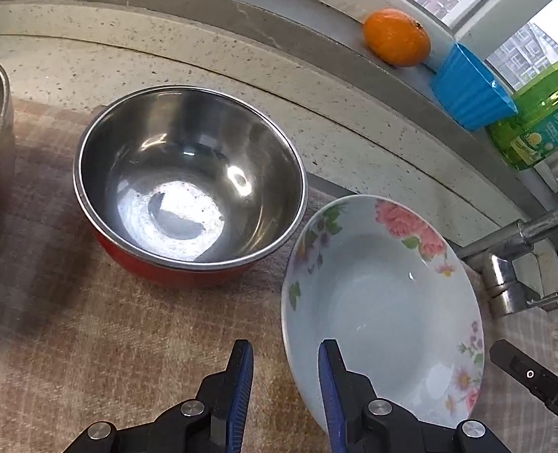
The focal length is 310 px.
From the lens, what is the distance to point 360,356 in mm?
184

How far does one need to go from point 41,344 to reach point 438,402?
0.246m

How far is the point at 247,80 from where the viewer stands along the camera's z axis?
307 millimetres

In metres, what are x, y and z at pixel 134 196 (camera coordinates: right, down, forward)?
(-0.077, -0.018, 0.155)

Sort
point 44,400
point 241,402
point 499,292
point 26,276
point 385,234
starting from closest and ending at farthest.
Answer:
point 241,402, point 44,400, point 26,276, point 385,234, point 499,292

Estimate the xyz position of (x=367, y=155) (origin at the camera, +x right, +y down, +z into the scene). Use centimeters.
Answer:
(9.9, -8.2, 34.0)

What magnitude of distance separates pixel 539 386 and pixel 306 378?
15.9cm

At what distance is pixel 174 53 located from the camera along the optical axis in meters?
0.280

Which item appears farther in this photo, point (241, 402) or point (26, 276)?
point (26, 276)

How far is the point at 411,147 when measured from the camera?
352 mm

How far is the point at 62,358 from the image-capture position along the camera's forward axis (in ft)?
0.383

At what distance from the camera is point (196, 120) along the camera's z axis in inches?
6.52

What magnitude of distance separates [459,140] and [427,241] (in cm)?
19.6

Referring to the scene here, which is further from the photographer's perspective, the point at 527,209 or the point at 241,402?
the point at 527,209

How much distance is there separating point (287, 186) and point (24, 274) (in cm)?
15.1

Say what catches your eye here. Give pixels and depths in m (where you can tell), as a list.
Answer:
- checked cloth (38,362): 0.110 m
- green dish-soap bottle (551,114)
- mandarin (396,36): 0.258 m
- floral plate (381,307): 0.210 m
- blue fluted cup (469,86): 0.273 m

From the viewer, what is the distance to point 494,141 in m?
0.356

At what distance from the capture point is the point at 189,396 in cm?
13.4
